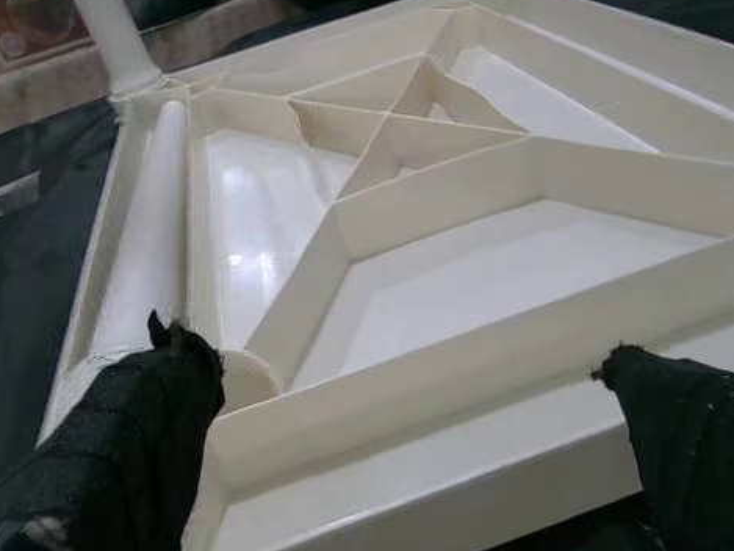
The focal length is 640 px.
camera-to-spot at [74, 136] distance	604 mm.
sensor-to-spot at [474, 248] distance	254 mm.
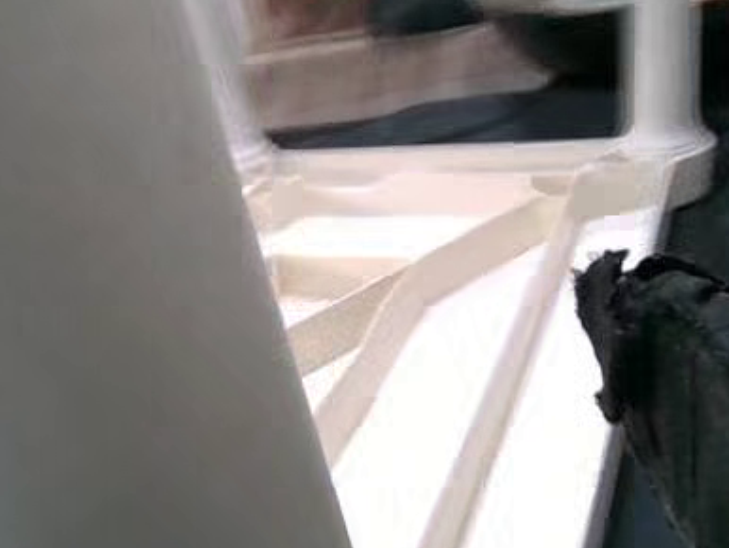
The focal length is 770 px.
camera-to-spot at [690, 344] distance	81 mm.
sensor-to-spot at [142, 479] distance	54 mm.
